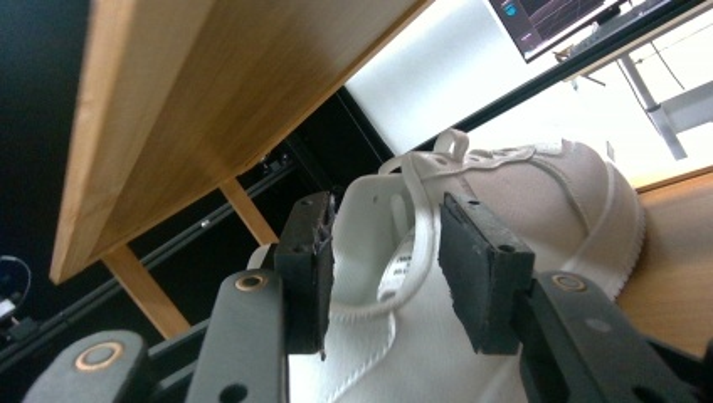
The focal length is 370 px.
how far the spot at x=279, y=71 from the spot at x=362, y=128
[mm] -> Somewhere around 1535 mm.
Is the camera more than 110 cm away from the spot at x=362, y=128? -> yes
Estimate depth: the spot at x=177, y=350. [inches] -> Looks like 2.6 in.
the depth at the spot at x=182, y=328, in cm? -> About 33.7 cm.
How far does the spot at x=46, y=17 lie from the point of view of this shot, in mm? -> 1086 mm or so.
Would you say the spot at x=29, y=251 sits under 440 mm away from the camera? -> no
